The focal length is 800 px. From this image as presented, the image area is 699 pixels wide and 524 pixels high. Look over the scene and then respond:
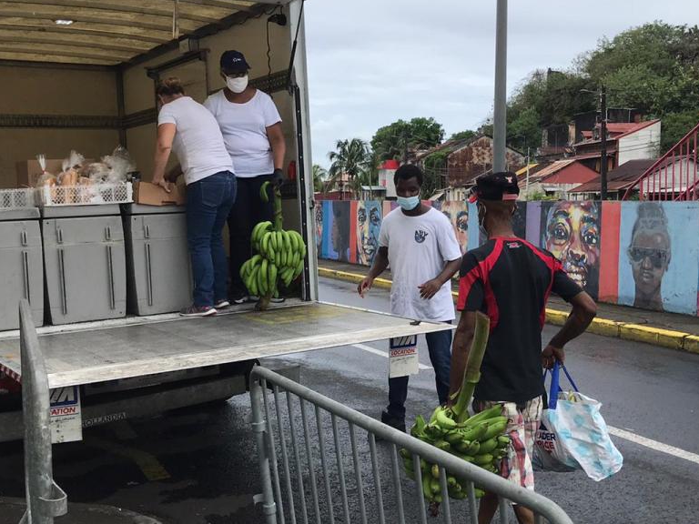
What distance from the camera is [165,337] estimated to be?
4.79m

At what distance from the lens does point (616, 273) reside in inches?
483

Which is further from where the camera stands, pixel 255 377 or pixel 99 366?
pixel 99 366

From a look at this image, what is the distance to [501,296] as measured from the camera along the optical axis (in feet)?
11.3

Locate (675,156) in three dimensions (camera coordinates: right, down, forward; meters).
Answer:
(5.03, -1.62, 12.03)

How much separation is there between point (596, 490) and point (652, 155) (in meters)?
68.9

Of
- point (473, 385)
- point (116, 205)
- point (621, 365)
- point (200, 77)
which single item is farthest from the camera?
point (621, 365)

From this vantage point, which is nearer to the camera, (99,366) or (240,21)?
(99,366)

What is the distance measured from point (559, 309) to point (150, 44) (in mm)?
7273

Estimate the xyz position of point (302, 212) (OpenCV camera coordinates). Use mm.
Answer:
(-338, -362, 5910)

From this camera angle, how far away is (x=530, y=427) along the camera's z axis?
3494 mm

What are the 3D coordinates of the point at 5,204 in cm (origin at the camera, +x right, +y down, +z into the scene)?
(-231, -39, 562)

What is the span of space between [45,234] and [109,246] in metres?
0.42

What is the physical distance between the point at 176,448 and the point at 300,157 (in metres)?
2.32

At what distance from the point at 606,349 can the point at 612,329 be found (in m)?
1.11

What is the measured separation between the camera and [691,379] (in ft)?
25.4

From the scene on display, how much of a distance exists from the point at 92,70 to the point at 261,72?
411cm

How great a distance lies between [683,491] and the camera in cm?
469

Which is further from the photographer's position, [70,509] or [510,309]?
[70,509]

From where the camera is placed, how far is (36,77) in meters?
9.48

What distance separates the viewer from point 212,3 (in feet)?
20.5

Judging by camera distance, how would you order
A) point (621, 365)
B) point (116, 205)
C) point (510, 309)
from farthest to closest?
point (621, 365) > point (116, 205) > point (510, 309)

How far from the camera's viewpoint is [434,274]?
18.2 feet
